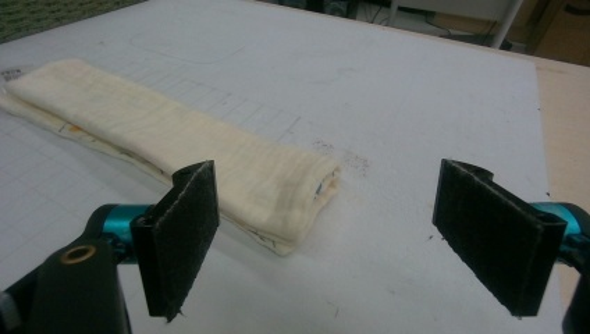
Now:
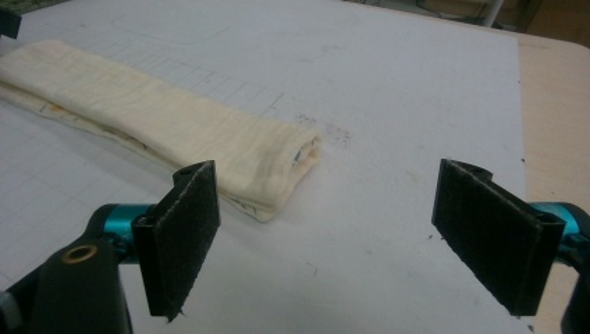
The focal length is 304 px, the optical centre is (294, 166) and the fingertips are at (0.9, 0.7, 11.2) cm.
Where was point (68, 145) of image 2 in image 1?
[86, 167]
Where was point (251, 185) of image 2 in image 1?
[271, 218]
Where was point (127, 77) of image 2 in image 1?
[145, 98]
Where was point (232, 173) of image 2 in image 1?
[252, 205]
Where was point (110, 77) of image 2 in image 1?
[129, 98]
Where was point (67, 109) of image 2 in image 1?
[86, 130]
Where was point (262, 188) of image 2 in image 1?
[283, 222]
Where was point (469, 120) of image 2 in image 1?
[490, 149]
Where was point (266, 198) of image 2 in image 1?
[287, 233]
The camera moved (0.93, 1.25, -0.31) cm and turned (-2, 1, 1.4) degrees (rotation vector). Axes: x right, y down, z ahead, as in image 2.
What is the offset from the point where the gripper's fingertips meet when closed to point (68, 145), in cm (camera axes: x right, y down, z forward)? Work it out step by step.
Same point in image 1: (86, 167)
Lens distortion: small
With the camera's turn undone = (86, 167) rotated by (2, -1, -1.4) degrees = (78, 162)
Parallax in y = 162 - 145 = 17 px
Pixels from centre = 162 - 166 = -4 px
Depth = (focal length · move down - pixels from centre · move ahead) / parallax = (304 · 1.25 - (-4) · (-0.31)) / 17 = (380 - 1.24) / 17 = 378.76 / 17 = 22.3 cm
Right of the camera ≈ -16.8 cm
Down from the camera ≈ -1.6 cm
Offset = (right, down, depth) - fingertips = (-16.8, -1.6, 22.3) - (0.9, 0.7, 11.2) = (-17.7, -2.3, 11.1) cm
Between the fingers? no
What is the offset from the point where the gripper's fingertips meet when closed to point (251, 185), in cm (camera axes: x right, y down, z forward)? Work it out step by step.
Same point in image 1: (271, 218)
Lens distortion: small
With the camera's turn undone = (271, 218) rotated by (2, -1, -1.4) degrees = (267, 208)
Parallax in y = 208 - 185 = 23 px
Pixels from centre = 208 - 166 = 42 px
Depth = (focal length · move down - pixels from centre · move ahead) / parallax = (304 · 1.25 - 42 · (-0.31)) / 23 = (380 - (-13.02)) / 23 = 393.02 / 23 = 17.1 cm
Right of the camera = (x - centre x) · depth / focal length = (251 - 294) · 17.1 / 304 = -2.4 cm
Down from the camera = (y - centre y) · depth / focal length = (185 - 166) · 17.1 / 304 = 1.1 cm
Offset = (right, down, depth) - fingertips = (-2.4, 1.1, 17.1) - (0.9, 0.7, 11.2) = (-3.3, 0.4, 5.9) cm
Between the fingers? no
